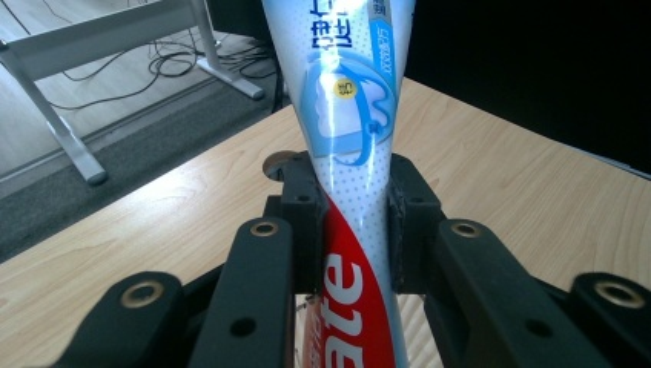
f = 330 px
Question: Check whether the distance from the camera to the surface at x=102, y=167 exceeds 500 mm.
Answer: Yep

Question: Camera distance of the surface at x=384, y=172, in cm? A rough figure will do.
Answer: It's roughly 9 cm from the lens.

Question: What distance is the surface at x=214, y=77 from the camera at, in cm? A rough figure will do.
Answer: The depth is 165 cm.

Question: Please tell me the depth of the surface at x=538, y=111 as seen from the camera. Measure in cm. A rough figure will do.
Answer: Somewhere near 53 cm.

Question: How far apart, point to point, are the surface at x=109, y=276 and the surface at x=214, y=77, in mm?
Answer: The distance is about 1548 mm.

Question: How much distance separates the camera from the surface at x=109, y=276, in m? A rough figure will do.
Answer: 0.28 m, roughly.

